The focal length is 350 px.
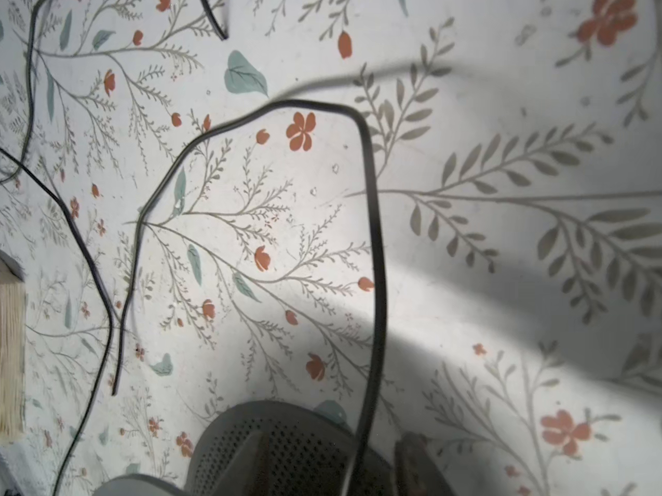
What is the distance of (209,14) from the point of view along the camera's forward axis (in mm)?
180

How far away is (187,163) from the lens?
202 millimetres

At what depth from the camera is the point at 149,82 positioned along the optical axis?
0.710 ft

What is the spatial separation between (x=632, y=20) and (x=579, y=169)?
37mm

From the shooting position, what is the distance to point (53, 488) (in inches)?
14.56

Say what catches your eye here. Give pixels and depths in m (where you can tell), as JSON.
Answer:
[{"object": "spool", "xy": [307, 434], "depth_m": 0.161}, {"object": "cable", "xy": [375, 220]}]

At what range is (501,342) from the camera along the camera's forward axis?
11.7 cm

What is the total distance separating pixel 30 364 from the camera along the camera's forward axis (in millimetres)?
376

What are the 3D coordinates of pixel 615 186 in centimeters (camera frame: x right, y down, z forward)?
(8.0, -1.6, 9.8)

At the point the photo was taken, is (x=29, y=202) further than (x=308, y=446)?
Yes

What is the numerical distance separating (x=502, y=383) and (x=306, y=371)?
0.282ft

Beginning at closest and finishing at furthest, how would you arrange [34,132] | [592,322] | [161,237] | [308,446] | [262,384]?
[592,322] < [308,446] < [262,384] < [161,237] < [34,132]

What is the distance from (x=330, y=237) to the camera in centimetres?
15.2

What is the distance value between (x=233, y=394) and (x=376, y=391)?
9.2 centimetres

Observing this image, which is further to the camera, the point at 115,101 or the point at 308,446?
the point at 115,101

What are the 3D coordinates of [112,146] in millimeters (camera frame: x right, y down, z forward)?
(-151, -66, 246)

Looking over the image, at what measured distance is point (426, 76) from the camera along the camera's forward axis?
0.408 ft
